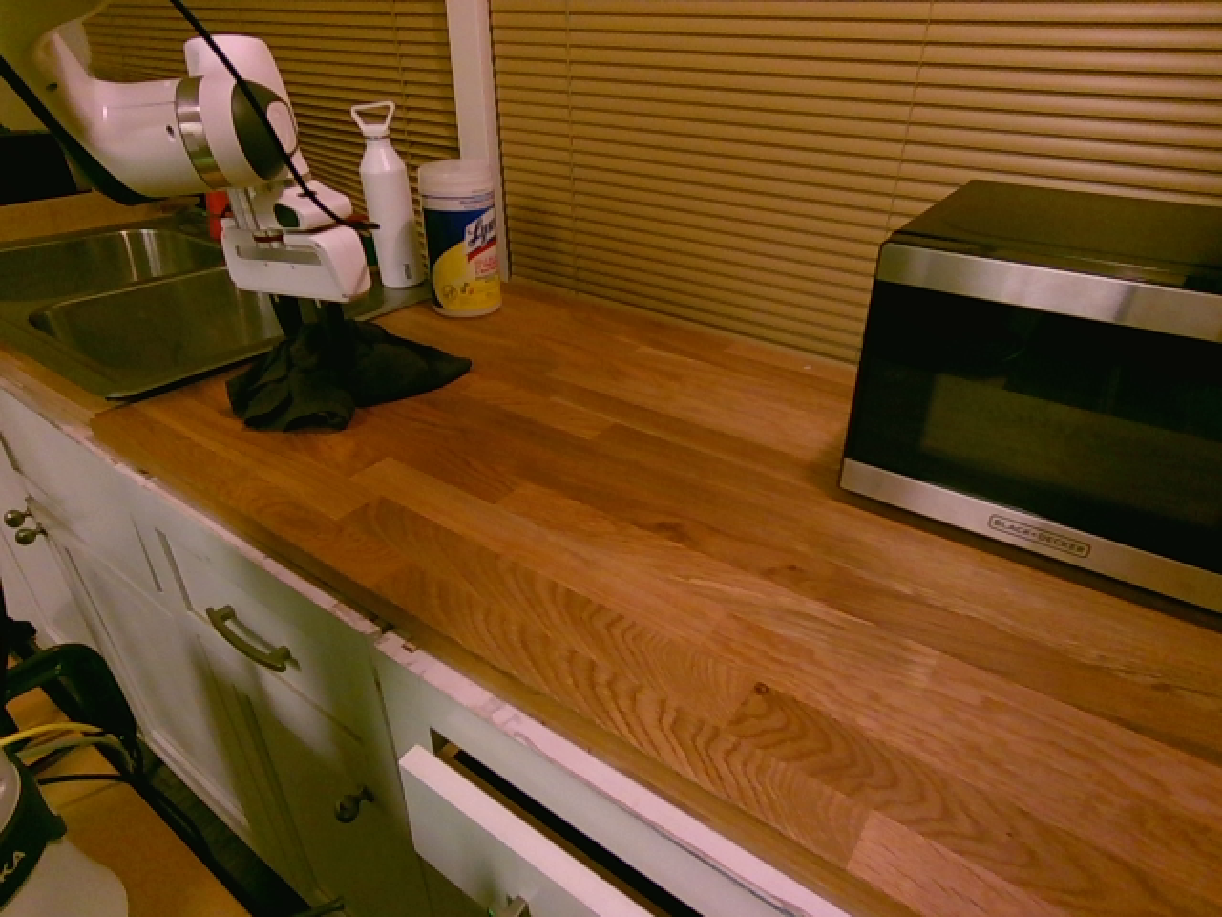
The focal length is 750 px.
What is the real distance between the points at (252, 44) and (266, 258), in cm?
21.1
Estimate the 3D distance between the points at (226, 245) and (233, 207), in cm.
9.7
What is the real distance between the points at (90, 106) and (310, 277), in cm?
23.4
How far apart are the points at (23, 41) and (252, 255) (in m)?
0.329
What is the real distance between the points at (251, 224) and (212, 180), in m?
0.097
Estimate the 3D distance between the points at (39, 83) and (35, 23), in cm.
8.0
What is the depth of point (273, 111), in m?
0.686
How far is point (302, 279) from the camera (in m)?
0.812
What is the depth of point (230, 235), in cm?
84.4
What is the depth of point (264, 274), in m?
0.844
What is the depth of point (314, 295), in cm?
81.6
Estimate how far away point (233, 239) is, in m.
0.844
